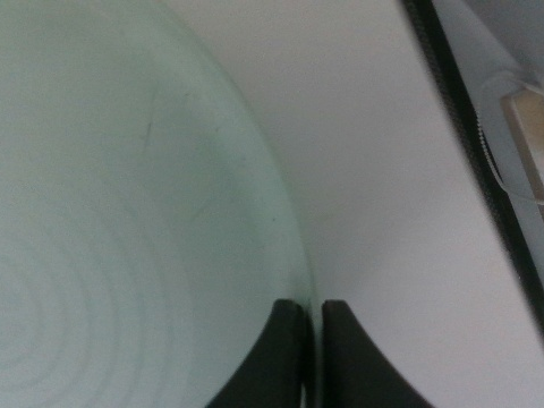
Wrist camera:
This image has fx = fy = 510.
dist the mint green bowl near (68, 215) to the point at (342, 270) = 7.8 cm.
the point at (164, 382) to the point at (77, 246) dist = 4.7 cm.
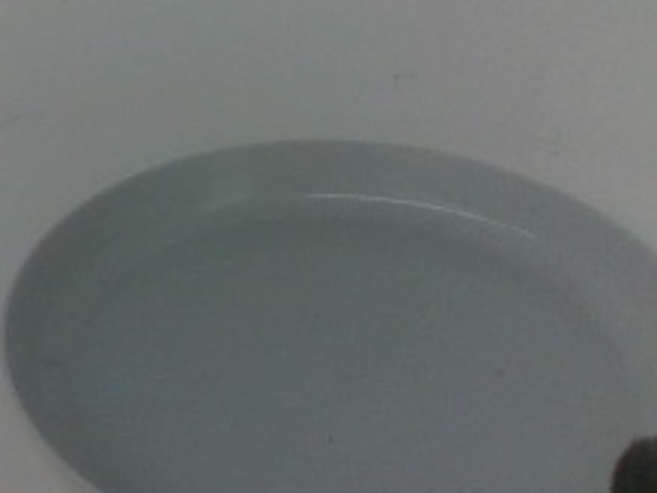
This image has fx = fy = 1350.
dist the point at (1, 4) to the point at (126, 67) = 8.8 cm.
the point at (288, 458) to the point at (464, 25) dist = 28.8 cm.
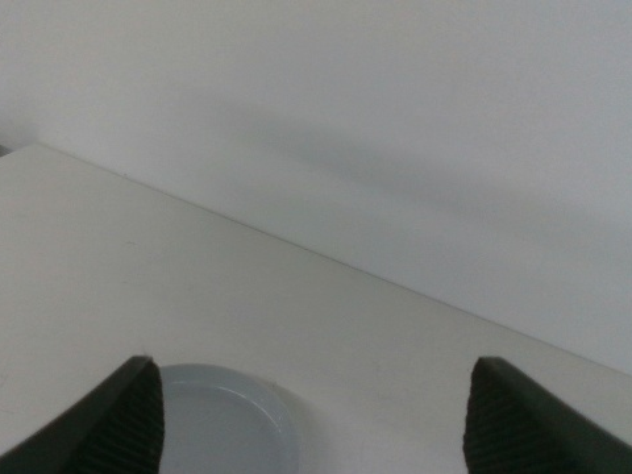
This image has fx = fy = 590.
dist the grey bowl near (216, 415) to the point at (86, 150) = 52.7 cm.
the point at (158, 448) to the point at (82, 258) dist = 60.0 cm.
